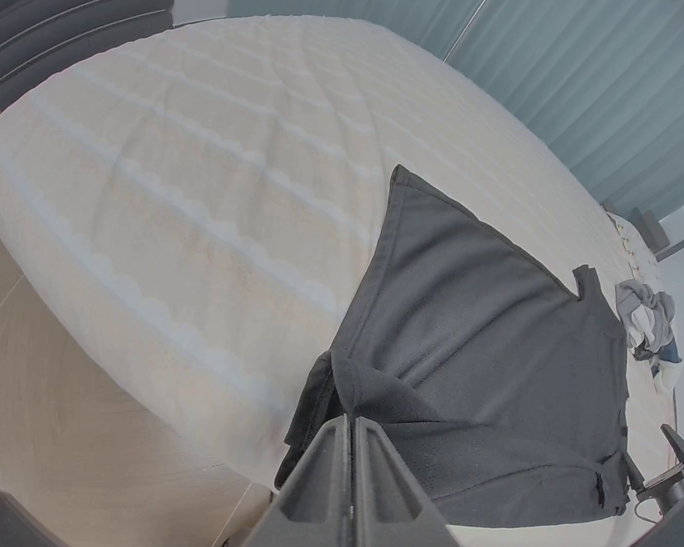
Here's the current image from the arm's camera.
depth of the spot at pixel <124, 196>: 6 inches.
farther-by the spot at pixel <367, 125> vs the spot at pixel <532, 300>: 2 inches.
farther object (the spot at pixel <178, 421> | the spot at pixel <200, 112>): The spot at pixel <200, 112>.
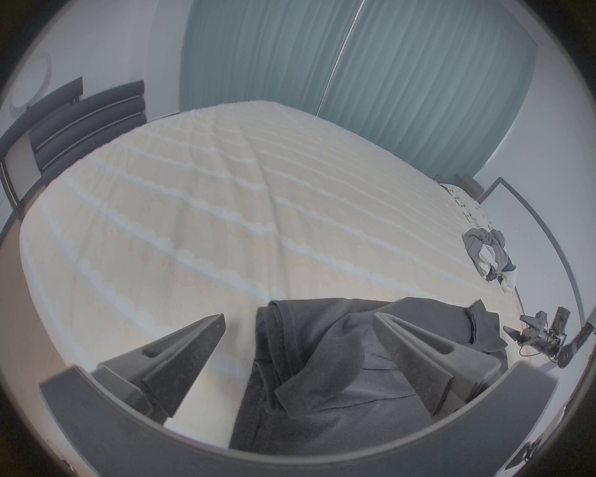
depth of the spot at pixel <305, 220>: 10 inches.
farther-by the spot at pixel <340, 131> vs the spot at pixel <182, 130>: 20 inches.
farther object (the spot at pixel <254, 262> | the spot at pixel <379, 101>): The spot at pixel <379, 101>.
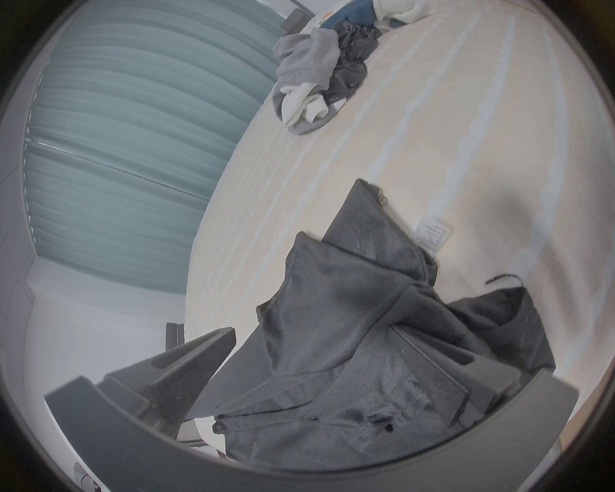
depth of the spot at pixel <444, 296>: 4 inches.
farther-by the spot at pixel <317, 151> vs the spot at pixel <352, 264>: 4 inches.
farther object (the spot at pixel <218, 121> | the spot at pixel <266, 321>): The spot at pixel <218, 121>.
